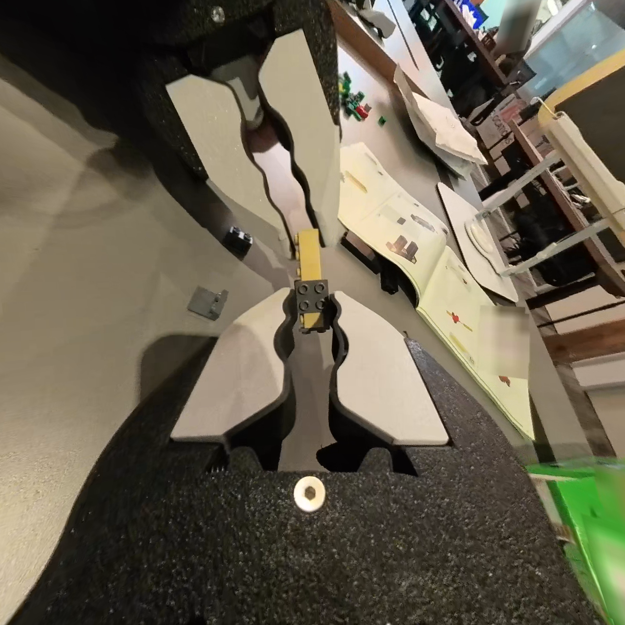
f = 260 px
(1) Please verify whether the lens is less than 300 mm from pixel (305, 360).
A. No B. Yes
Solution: B
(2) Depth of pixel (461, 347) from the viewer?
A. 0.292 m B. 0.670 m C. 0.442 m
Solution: A
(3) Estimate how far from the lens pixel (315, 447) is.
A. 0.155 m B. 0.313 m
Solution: A
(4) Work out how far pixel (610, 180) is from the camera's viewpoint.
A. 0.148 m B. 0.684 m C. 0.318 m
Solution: C
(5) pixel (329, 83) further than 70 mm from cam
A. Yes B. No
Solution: A
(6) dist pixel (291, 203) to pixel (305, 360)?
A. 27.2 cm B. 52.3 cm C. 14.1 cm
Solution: C
